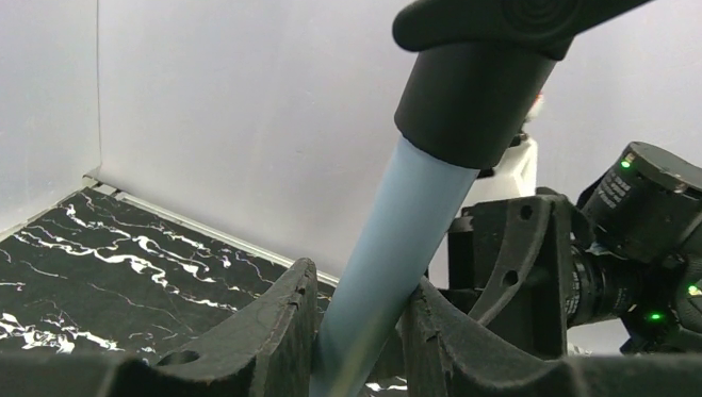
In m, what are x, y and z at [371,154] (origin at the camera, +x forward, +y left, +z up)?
(0.610, -0.027, 0.057)

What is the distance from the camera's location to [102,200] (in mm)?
647

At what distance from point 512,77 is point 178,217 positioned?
0.649m

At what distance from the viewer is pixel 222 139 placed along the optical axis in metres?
0.644

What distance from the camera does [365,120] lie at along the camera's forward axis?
1.935ft

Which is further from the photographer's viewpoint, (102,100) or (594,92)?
(102,100)

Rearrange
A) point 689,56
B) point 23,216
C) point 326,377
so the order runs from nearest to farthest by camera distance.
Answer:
point 326,377, point 689,56, point 23,216

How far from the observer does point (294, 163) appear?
637 mm

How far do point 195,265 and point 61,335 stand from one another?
0.174 meters

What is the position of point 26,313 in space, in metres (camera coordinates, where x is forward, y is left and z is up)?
(0.470, 0.331, -0.117)

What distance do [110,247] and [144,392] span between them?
61.8 cm

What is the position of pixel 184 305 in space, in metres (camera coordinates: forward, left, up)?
(0.543, 0.195, -0.127)

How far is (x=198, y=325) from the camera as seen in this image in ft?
1.726

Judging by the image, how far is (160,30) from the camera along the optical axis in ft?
1.937

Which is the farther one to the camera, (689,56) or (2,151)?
(2,151)

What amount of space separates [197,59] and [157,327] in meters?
0.332

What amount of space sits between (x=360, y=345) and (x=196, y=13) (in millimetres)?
550

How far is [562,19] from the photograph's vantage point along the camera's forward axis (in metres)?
0.083

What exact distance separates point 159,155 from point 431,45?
0.657 metres

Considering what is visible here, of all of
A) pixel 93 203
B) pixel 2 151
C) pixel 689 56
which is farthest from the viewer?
pixel 93 203

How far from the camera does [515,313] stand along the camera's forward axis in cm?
20.5

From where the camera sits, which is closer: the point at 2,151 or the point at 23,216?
the point at 2,151

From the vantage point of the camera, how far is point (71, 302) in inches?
19.56
